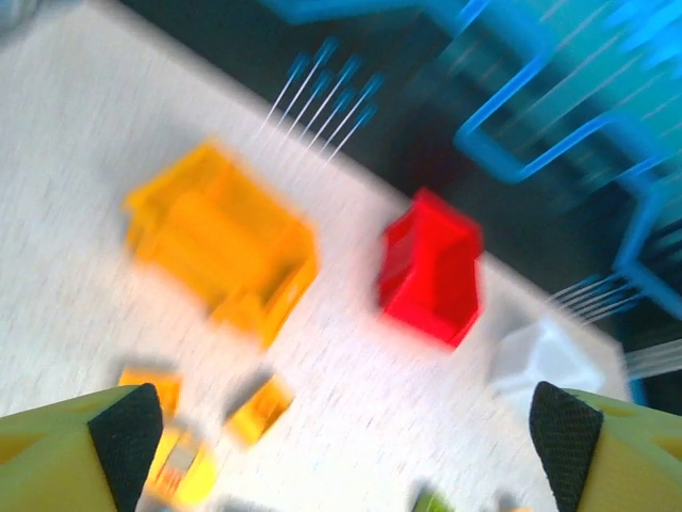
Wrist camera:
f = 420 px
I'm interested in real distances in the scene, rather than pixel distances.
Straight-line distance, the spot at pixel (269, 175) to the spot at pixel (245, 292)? 22.1 centimetres
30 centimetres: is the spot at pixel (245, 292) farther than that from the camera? yep
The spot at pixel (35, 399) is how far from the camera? 30.6 centimetres
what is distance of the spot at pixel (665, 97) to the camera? 49.6 centimetres
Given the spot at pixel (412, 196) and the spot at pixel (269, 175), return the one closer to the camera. the spot at pixel (269, 175)
